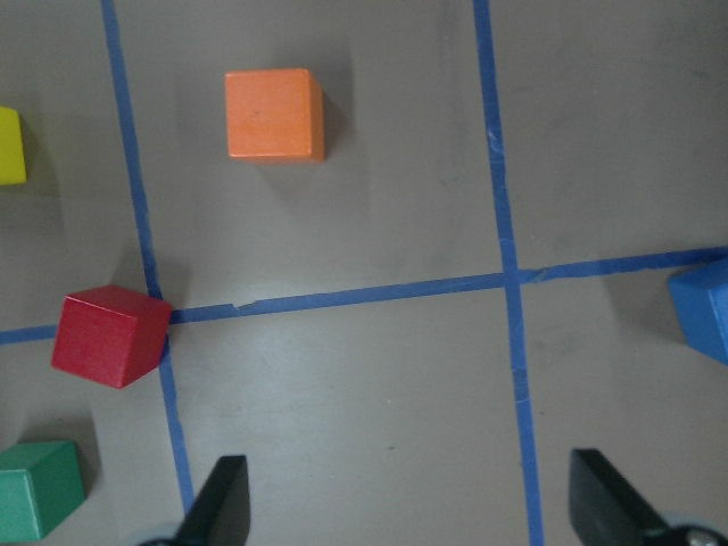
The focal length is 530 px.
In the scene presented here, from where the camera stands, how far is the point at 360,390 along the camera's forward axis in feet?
1.21

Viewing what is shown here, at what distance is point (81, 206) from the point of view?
0.37m

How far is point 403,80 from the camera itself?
341 millimetres

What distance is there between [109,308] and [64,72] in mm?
169

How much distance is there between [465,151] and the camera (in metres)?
0.34

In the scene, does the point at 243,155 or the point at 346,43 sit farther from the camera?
the point at 346,43

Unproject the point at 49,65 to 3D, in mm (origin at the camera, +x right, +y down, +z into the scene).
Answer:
(-215, -141, 357)

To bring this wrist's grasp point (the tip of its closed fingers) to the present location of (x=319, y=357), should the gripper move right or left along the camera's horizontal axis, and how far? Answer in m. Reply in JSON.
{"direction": "left", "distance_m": 0.045}

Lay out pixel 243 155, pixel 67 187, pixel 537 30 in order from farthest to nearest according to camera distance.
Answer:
pixel 67 187
pixel 537 30
pixel 243 155

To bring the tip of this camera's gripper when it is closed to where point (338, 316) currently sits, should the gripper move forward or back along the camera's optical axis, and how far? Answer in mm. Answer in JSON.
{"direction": "forward", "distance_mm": 203}

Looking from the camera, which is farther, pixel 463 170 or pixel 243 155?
pixel 463 170

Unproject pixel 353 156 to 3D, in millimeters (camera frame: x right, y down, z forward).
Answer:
(-9, -77, 350)

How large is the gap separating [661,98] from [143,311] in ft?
1.16

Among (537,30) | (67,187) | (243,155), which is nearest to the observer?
(243,155)

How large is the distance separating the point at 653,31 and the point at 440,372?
0.26 meters

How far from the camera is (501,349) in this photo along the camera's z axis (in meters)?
0.36

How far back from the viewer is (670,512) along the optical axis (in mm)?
361

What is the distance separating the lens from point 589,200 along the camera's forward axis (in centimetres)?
34.2

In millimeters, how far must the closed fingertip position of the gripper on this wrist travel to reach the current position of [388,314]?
202

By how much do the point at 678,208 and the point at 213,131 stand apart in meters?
0.31

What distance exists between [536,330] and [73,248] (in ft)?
1.07

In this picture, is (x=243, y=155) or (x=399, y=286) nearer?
(x=243, y=155)

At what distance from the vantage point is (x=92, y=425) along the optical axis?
386mm

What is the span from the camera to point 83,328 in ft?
1.07

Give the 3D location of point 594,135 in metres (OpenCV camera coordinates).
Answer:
(0.145, -0.087, 0.337)

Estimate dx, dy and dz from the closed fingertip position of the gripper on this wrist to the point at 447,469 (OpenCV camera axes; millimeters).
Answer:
(45, 79, 209)

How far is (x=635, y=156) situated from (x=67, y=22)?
384 millimetres
